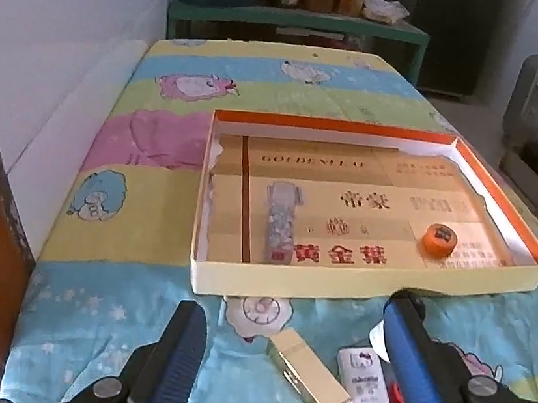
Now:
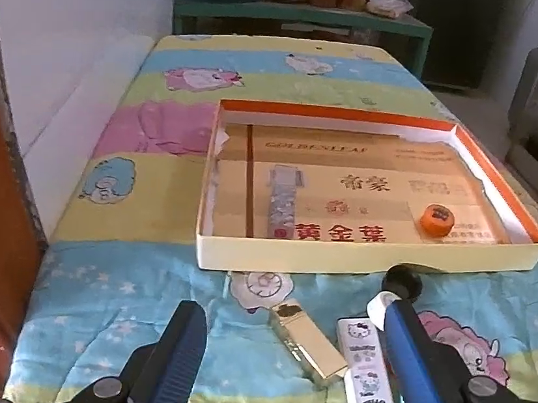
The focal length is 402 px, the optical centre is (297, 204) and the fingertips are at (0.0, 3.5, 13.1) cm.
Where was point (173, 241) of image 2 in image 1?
[166, 262]
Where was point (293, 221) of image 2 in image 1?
[291, 242]
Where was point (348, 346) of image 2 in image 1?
[350, 377]
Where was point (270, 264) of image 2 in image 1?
[268, 288]
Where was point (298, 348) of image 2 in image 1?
[298, 379]
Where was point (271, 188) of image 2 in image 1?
[268, 206]
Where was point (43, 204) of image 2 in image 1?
[29, 222]
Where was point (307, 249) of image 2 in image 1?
[306, 272]
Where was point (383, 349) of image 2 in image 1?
[386, 376]
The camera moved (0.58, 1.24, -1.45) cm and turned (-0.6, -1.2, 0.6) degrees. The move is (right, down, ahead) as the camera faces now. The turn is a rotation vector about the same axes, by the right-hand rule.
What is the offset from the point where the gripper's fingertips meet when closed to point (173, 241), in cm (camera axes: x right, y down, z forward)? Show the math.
In image 1: (166, 262)
Lens distortion: too large to triangulate
Depth by eye ≈ 29.6 cm
Right of the camera ≈ -9.5 cm
Down from the camera ≈ 2.8 cm
Offset = (right, down, depth) - fingertips = (-9.5, 2.8, 29.6) - (0.0, 3.5, 13.1) = (-9.5, -0.7, 16.5) cm
Would closing now pinch that exact spot? no
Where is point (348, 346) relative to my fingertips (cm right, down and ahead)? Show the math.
In image 1: (350, 377)
Lens distortion: too large to triangulate
Depth by eye ≈ 23.5 cm
Right of the camera ≈ 3.1 cm
Down from the camera ≈ 8.7 cm
Offset = (right, down, depth) - fingertips = (3.1, 8.7, 23.5) - (0.0, 3.5, 13.1) = (3.1, 5.2, 10.4) cm
Would closing now pinch that exact spot? no
